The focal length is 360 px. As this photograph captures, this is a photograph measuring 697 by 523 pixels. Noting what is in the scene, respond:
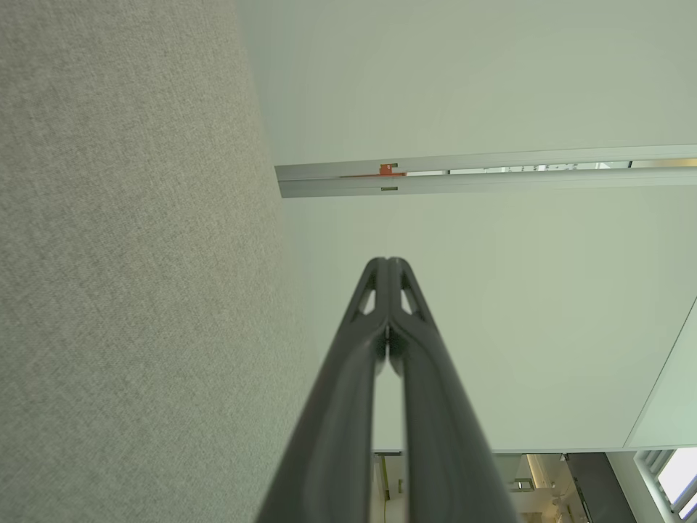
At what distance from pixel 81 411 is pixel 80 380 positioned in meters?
0.015

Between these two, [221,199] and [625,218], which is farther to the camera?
[625,218]

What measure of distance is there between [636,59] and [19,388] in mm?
831

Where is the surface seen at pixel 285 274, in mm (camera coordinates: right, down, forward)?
(-75, 16, 431)

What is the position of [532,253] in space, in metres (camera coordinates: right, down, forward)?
(0.400, -0.017, 0.738)

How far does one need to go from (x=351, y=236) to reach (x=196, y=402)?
0.567 metres

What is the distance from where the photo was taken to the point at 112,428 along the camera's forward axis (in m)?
0.186

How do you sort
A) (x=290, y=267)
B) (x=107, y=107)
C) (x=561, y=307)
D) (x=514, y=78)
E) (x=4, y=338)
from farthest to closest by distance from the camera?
1. (x=561, y=307)
2. (x=514, y=78)
3. (x=290, y=267)
4. (x=107, y=107)
5. (x=4, y=338)

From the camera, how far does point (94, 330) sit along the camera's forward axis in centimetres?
17.6

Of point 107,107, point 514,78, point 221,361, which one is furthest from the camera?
point 514,78

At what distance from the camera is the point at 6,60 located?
13.6 centimetres

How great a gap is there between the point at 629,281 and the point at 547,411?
450 mm

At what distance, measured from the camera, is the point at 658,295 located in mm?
751

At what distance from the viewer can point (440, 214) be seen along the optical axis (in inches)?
28.41

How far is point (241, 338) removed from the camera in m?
0.312

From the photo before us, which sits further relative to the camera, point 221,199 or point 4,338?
point 221,199

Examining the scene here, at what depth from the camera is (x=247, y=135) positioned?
13.41 inches

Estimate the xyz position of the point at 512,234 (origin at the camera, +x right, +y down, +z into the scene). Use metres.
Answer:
(0.349, -0.057, 0.723)

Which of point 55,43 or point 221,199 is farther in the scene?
point 221,199

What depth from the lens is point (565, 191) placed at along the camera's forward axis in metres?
0.664

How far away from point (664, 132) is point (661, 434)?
92.7 cm

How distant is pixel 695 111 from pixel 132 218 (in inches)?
33.85

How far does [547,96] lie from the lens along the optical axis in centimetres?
58.9
